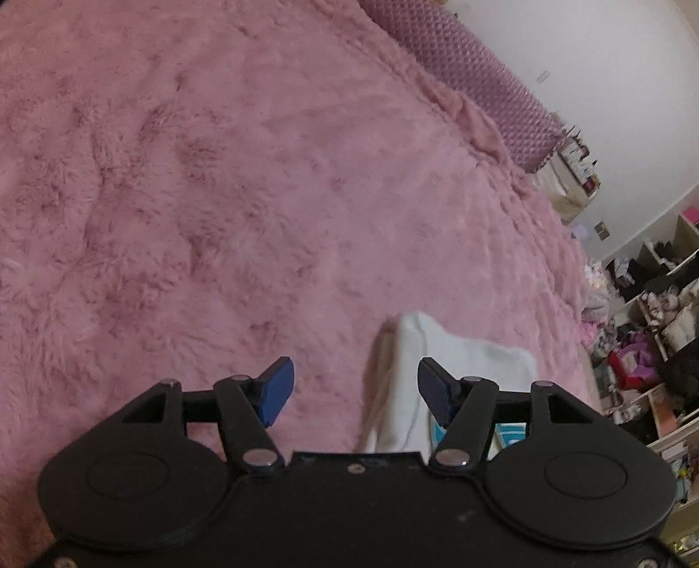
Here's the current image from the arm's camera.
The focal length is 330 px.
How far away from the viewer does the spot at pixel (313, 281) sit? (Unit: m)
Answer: 0.299 m
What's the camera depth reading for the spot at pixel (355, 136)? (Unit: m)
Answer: 0.547 m
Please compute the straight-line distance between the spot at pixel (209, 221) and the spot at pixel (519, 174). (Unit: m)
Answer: 1.551 m
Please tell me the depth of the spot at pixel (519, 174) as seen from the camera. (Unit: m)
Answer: 1.400 m
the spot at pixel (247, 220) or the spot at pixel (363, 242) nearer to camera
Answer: The spot at pixel (247, 220)
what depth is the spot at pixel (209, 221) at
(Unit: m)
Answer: 0.258 m
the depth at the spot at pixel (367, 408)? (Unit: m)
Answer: 0.263 m
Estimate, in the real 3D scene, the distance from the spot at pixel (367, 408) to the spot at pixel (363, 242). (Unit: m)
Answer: 0.193 m
